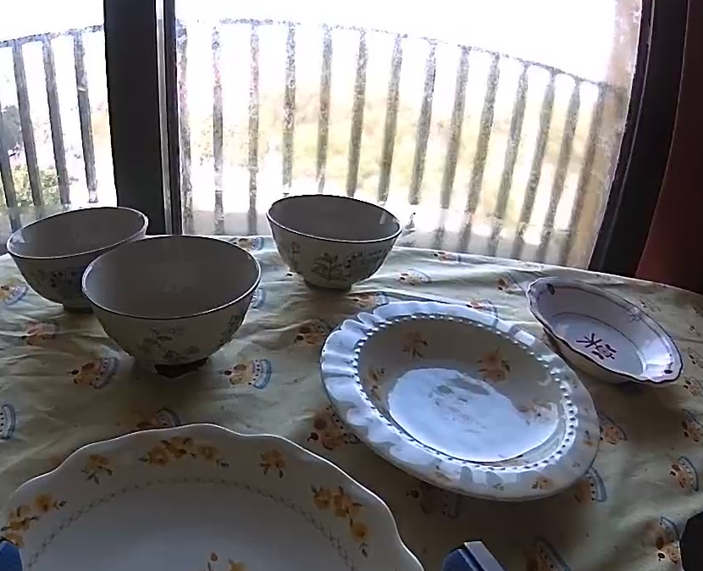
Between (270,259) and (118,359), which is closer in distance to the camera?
(118,359)

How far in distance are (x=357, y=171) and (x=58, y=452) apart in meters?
0.64

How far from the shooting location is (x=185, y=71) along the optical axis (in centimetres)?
68.2

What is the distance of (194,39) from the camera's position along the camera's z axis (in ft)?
2.17

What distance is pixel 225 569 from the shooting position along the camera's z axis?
225 mm

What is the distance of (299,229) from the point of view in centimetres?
52.3

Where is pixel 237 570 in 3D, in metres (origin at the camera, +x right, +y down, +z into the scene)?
(-0.053, 0.140, 0.226)

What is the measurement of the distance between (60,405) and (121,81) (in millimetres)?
468

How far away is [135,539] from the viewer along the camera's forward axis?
0.745ft

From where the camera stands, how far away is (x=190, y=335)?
0.32 m

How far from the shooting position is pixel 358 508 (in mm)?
244

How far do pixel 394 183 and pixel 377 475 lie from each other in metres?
0.60

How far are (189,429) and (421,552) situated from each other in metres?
0.15

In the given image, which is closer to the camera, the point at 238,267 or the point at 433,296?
the point at 238,267

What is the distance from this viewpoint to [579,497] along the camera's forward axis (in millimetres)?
316

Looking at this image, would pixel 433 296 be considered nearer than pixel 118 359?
No

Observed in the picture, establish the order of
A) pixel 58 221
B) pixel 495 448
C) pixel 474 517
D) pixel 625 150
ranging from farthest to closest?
pixel 625 150 → pixel 58 221 → pixel 495 448 → pixel 474 517

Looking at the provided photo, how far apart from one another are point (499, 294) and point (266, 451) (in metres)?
0.37

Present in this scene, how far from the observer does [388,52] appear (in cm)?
72.6

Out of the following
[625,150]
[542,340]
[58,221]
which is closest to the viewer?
[58,221]

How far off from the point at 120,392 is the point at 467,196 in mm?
676

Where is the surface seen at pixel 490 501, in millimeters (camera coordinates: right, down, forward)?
(93, 129, 301)

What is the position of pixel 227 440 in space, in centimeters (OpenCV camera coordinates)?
(-6.7, 8.4, 27.0)
